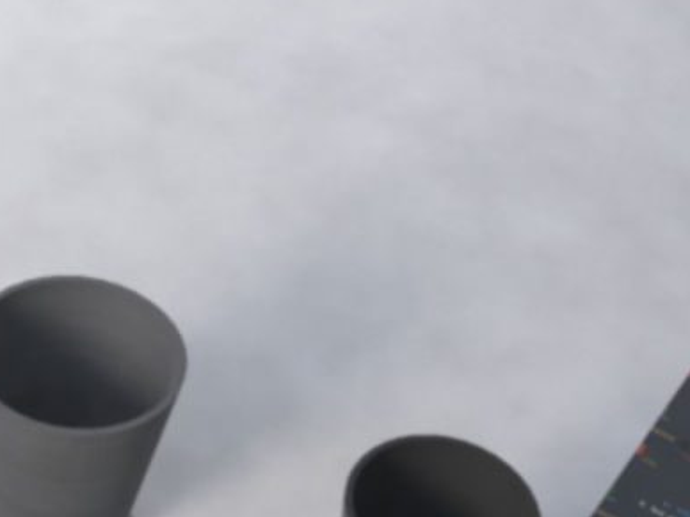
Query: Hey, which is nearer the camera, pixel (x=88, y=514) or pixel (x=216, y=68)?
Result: pixel (x=88, y=514)
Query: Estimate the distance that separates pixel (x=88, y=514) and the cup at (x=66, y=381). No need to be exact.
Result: approx. 7 cm
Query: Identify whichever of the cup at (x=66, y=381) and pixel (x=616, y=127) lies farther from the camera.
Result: pixel (x=616, y=127)
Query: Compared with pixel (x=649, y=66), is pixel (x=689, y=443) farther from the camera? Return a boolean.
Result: false
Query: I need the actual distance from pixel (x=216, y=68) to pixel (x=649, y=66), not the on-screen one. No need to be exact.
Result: approx. 25 cm
